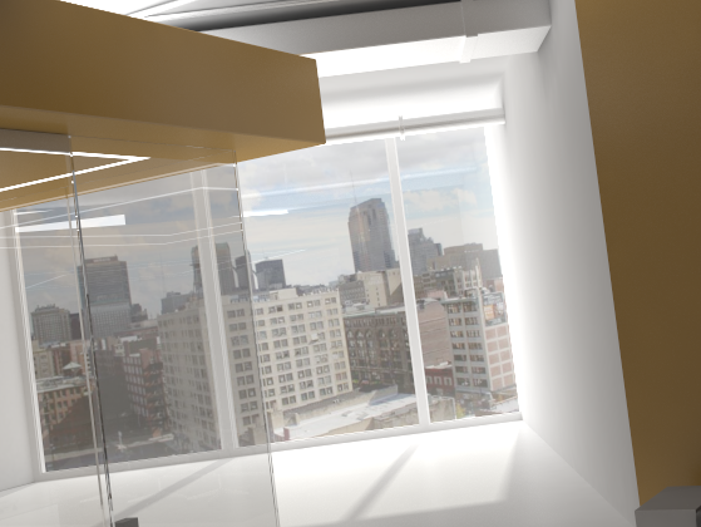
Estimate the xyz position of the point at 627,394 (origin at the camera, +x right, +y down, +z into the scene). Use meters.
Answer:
(2.04, 0.97, 8.09)

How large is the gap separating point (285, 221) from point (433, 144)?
2443 millimetres

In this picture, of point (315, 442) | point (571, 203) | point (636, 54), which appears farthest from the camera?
point (315, 442)

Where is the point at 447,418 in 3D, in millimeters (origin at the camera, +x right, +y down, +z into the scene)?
(1413, 2261, 16173)

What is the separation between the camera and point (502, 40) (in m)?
9.75

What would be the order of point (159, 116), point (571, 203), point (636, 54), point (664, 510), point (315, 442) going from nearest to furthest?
point (664, 510), point (159, 116), point (636, 54), point (571, 203), point (315, 442)

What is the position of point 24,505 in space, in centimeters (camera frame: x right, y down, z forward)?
(-193, 144, 677)

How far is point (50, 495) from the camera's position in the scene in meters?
6.95

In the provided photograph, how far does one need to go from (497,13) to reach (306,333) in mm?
7813

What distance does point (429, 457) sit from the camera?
44.5 feet

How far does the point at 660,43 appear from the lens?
7.87 metres

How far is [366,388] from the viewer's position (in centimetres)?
1624

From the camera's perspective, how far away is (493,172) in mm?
15892

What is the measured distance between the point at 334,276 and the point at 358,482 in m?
4.54

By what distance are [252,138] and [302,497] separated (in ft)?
15.9

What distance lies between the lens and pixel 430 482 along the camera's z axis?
38.4 ft

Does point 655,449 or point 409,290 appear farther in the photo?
point 409,290

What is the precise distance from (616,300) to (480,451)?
5775 mm

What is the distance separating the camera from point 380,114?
1523 cm

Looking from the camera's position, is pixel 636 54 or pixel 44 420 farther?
pixel 636 54

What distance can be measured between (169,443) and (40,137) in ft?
7.44

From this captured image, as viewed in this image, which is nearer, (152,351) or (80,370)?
(80,370)

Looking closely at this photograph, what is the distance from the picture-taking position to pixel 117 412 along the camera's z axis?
24.6 feet
